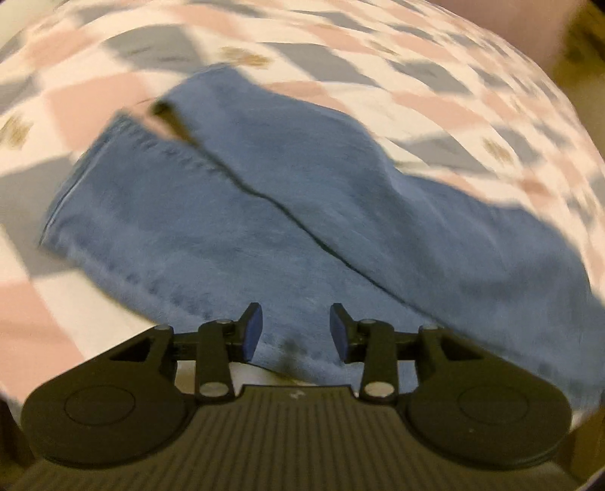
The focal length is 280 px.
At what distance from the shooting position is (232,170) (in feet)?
0.79

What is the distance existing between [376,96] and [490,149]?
22.2 centimetres

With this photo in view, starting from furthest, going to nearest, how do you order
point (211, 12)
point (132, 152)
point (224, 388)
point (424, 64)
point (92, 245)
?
point (424, 64)
point (211, 12)
point (132, 152)
point (92, 245)
point (224, 388)

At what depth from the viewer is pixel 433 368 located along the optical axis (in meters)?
0.07

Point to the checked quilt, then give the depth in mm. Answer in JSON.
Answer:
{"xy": [434, 94], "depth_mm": 442}

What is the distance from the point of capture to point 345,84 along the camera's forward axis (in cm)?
39.3

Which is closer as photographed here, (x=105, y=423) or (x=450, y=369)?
(x=105, y=423)

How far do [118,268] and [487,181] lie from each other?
19.17 inches

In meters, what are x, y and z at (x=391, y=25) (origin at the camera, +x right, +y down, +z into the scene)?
(0.250, -0.572, 0.558)

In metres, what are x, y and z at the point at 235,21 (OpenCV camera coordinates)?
(-0.115, -0.405, 0.395)

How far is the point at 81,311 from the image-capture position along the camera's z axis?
0.628ft

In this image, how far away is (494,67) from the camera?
1.928ft

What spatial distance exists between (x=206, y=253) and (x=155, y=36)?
1.118ft

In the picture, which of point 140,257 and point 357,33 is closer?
point 140,257

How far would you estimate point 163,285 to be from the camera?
0.649 feet

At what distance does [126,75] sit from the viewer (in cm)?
25.8

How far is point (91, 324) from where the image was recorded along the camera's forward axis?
19.1 centimetres

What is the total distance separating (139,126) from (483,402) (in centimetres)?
31.4
